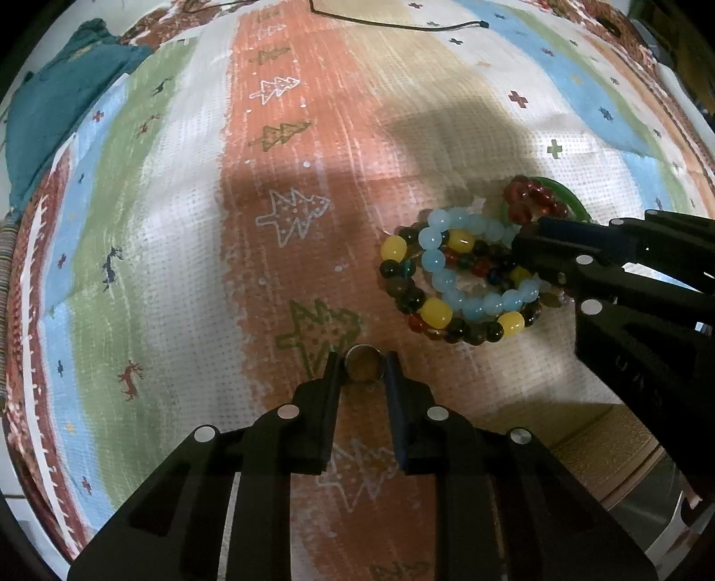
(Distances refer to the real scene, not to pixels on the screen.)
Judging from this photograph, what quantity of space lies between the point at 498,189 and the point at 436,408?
0.438ft

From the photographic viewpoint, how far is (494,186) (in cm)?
14.4

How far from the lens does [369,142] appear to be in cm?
15.0

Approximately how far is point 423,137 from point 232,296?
148mm

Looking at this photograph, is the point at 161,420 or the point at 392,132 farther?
the point at 392,132

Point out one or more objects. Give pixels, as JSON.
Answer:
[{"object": "small metal ring", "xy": [364, 364]}]

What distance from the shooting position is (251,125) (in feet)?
0.517

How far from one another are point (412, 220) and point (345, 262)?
0.043 metres

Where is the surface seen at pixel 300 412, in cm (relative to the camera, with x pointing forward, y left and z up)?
(7.7, 1.9, -3.6)

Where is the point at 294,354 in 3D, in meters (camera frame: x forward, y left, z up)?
(0.125, 0.032, -0.028)

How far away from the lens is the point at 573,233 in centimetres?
9.5

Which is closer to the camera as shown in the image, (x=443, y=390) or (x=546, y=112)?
(x=443, y=390)

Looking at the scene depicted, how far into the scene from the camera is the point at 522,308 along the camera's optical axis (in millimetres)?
123

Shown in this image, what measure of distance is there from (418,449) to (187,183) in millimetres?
193

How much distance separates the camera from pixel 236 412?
0.387 feet

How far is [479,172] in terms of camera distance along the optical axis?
147mm

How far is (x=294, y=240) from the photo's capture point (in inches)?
5.46
